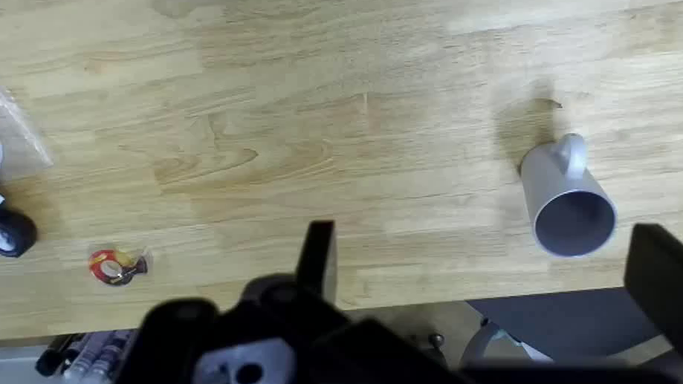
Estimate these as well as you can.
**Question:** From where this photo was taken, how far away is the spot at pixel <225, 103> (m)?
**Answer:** About 0.666m from the camera.

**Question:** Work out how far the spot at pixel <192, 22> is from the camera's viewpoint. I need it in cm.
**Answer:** Roughly 62.3cm from the viewpoint.

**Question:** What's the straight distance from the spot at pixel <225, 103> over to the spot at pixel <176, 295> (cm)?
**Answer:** That's roughly 32.8cm.

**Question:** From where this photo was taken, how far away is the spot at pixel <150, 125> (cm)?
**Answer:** About 69.5cm from the camera.

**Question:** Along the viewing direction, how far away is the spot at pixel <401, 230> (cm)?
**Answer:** 72.6cm or so.

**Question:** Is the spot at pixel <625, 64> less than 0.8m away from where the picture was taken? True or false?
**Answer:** True

